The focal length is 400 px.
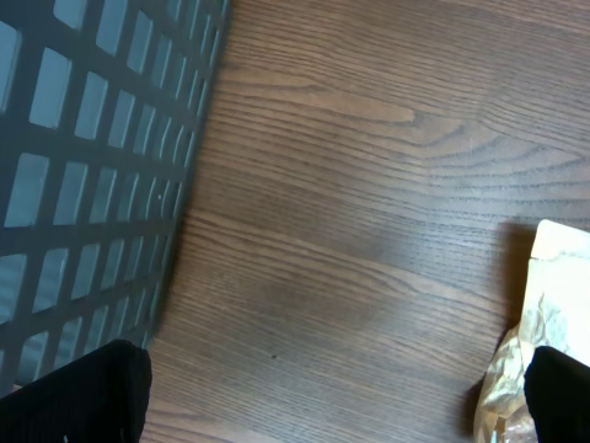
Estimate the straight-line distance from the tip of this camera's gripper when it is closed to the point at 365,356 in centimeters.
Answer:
23.4

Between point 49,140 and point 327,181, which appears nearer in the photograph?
point 49,140

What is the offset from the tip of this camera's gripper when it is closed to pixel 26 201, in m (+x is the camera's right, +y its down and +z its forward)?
(-0.103, -0.041, 0.055)

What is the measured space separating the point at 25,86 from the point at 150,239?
14.1 cm

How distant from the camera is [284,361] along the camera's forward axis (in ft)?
1.059

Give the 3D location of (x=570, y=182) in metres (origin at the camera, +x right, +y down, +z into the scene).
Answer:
(0.210, -0.030, 0.284)

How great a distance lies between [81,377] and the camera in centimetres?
7.9

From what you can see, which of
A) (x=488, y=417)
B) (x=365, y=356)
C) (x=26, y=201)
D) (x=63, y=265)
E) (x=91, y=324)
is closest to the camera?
(x=26, y=201)

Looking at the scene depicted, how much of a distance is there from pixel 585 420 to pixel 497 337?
25.3cm

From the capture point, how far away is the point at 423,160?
30.2 centimetres

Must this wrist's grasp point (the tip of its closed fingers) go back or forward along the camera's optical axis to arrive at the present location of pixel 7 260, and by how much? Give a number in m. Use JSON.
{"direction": "forward", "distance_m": 0.053}

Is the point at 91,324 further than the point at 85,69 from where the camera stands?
Yes

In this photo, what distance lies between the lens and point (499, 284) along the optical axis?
294mm

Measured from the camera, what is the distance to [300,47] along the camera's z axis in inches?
12.48

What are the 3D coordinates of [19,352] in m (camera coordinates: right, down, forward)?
(-0.107, 0.051, 0.164)

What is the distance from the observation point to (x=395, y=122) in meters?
0.305

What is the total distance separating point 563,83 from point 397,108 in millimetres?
127

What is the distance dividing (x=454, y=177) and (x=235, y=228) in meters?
0.177

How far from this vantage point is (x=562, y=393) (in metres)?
0.076

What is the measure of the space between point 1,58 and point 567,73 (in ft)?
1.112

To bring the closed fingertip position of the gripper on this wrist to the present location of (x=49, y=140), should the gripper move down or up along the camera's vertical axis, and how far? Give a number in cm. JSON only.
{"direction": "up", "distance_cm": 6.4}

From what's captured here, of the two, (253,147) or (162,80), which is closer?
(162,80)

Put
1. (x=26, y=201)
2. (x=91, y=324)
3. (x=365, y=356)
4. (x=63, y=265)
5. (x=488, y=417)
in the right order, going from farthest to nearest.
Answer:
(x=365, y=356)
(x=488, y=417)
(x=91, y=324)
(x=63, y=265)
(x=26, y=201)

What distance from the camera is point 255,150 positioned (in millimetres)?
324

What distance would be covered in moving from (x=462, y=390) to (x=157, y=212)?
0.857 feet

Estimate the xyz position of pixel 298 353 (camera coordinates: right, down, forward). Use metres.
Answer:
(0.003, 0.106, 0.321)

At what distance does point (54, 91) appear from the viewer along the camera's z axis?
0.494 feet
